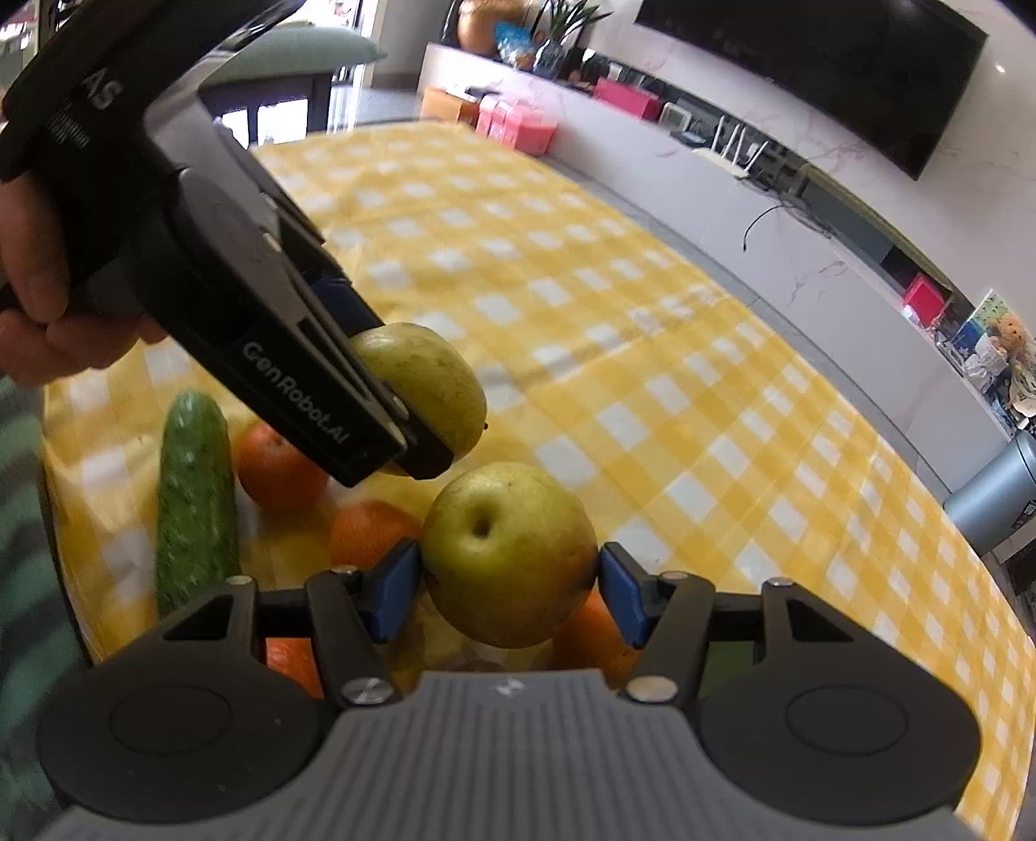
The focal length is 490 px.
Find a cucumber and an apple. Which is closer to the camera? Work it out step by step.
Cucumber: pixel (195, 559), depth: about 15.1 cm
Apple: pixel (509, 544), depth: about 12.3 cm
Compare the depths: 12.3 < 15.1
Closer to the camera: apple
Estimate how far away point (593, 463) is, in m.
0.277
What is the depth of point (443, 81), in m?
1.966
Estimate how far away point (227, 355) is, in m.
0.081
